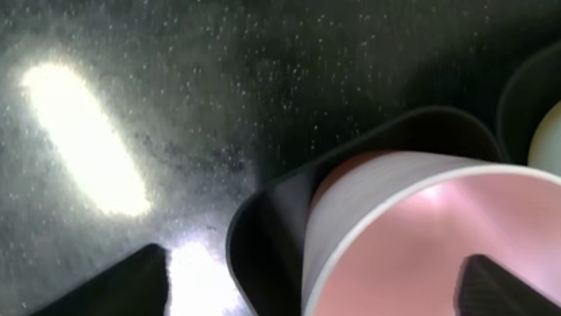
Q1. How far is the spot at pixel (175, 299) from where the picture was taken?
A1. 6.9 inches

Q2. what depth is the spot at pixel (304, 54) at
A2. 6.4 inches

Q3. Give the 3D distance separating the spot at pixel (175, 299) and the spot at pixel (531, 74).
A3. 6.4 inches

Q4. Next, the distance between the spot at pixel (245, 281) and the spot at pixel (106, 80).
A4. 3.6 inches

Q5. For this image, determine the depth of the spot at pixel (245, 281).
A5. 6.8 inches

